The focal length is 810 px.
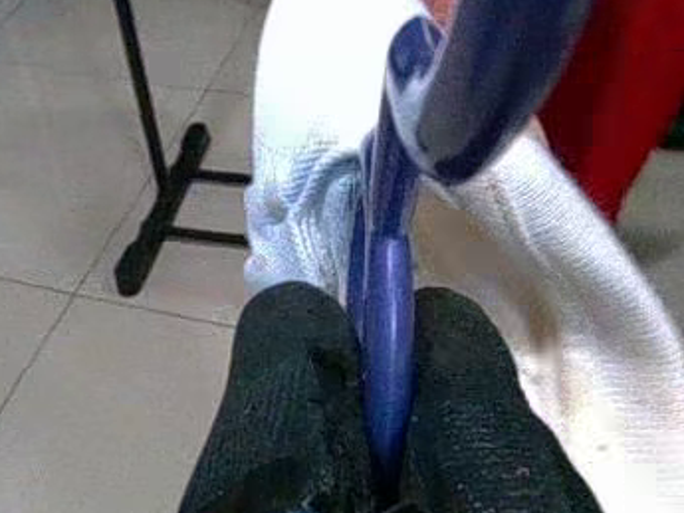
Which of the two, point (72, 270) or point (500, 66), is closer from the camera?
point (500, 66)

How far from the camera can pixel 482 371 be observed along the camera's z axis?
75mm

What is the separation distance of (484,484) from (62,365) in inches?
42.38

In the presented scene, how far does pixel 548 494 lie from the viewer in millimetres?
62

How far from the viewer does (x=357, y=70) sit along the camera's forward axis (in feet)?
0.404

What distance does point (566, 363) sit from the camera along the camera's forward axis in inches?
4.62

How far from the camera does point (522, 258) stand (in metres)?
0.112

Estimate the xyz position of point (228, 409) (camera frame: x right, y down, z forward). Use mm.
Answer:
(-10, 14, 71)

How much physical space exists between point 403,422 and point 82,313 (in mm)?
1115

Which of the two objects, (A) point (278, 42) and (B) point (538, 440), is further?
(A) point (278, 42)

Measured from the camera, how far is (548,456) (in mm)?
66

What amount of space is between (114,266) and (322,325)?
3.793ft

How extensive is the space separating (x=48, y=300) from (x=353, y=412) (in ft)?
3.778

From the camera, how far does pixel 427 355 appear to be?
0.255ft

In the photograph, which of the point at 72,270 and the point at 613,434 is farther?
the point at 72,270

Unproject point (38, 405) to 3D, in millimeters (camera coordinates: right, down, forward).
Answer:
(-391, 191, 1015)

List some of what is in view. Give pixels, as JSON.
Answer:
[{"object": "blue-violet plastic hanger", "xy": [466, 34]}]

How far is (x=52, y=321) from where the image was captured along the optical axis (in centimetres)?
111.0
